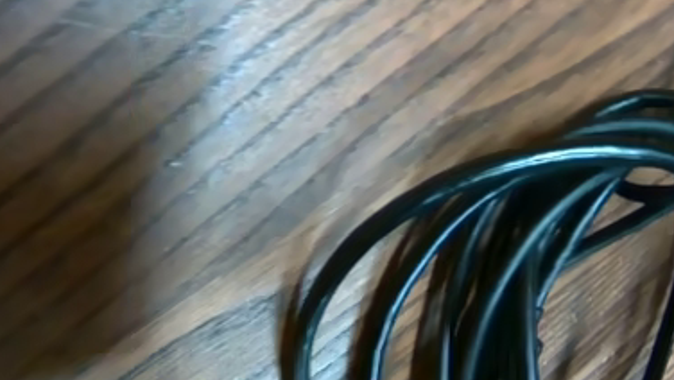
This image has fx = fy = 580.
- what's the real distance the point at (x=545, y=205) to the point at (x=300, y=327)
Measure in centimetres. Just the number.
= 5.8
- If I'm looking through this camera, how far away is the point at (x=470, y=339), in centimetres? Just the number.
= 12.5
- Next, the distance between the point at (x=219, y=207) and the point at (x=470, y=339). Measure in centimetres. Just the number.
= 6.1
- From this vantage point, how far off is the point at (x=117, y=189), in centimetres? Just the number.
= 10.3
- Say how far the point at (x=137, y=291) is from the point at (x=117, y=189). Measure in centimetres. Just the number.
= 1.9
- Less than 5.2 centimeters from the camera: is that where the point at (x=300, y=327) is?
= no
